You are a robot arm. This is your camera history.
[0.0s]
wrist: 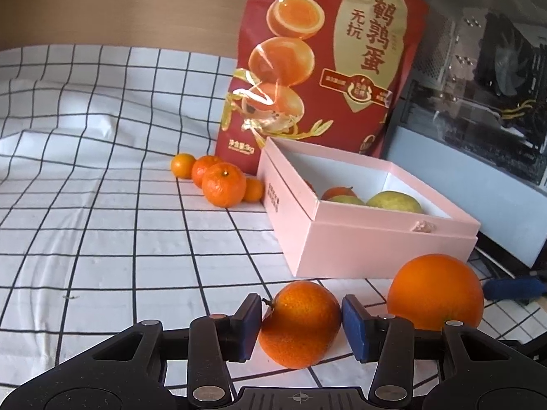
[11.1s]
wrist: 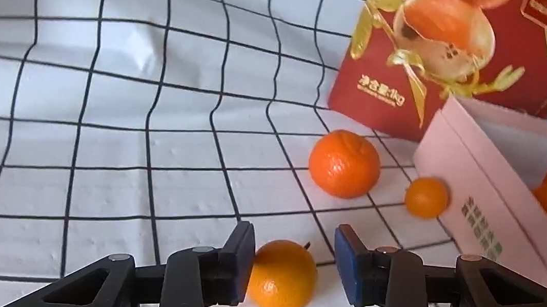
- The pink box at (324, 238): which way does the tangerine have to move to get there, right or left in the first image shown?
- Right
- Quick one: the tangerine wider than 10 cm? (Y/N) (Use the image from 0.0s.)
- N
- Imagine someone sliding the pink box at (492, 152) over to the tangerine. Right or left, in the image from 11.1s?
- Left
